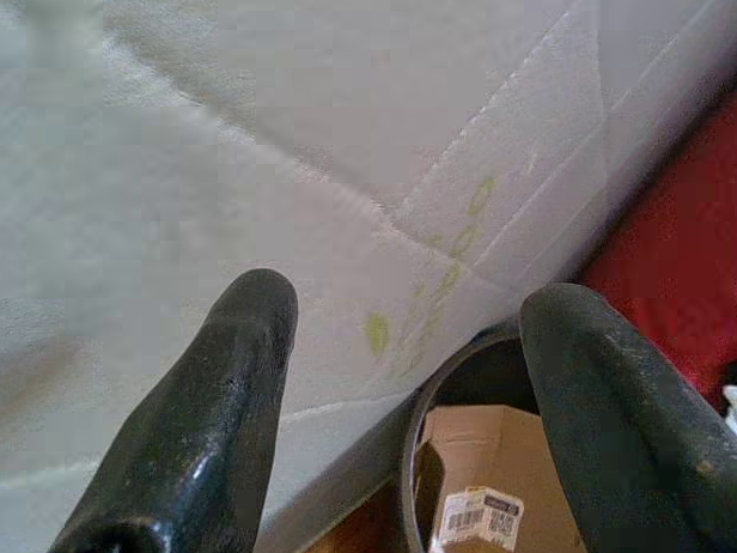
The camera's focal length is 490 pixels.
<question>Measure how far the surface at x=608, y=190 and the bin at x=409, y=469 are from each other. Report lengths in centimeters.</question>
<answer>24.3 centimetres</answer>
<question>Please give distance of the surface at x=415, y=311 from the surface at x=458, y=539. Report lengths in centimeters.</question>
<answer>32.0 centimetres</answer>
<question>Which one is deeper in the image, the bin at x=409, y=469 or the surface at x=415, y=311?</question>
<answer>the bin at x=409, y=469</answer>
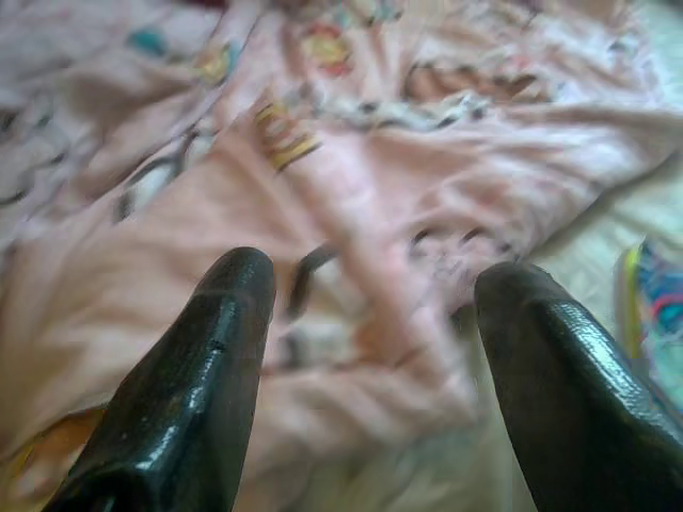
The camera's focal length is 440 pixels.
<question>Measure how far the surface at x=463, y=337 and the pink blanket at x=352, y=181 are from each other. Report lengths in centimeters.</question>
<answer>13.1 centimetres</answer>
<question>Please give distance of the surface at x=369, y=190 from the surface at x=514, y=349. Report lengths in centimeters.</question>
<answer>25.2 centimetres</answer>
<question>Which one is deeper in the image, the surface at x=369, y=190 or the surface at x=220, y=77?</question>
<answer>the surface at x=220, y=77</answer>
